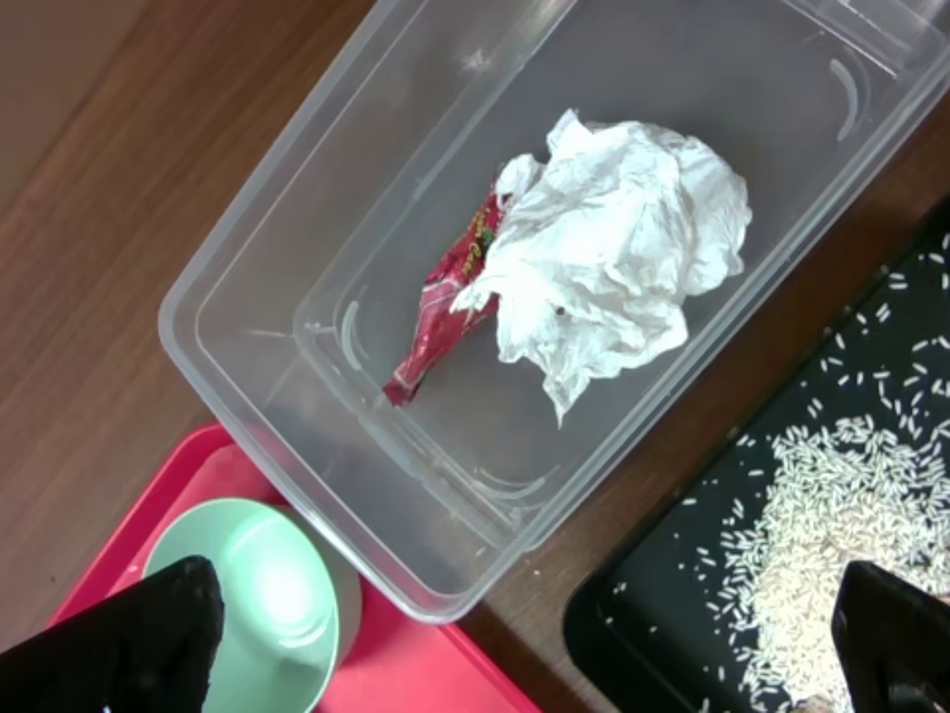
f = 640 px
On the wrist camera, does the arm need to shift up or down to be pointed dead at the black tray at [648, 652]? Answer in a sentence.

In the wrist camera image, pointing straight at the black tray at [648, 652] requires the gripper to move down.

is the red wrapper at [446, 325] left of the jaws
(yes/no)

yes

Is the green bowl at [280, 642] less than 17 centimeters from the gripper's fingertips? (yes/no)

no

Determine if the end effector, advanced 35 centimeters along its pointing direction, would still be short of the black tray at [648, 652]. (yes/no)

no

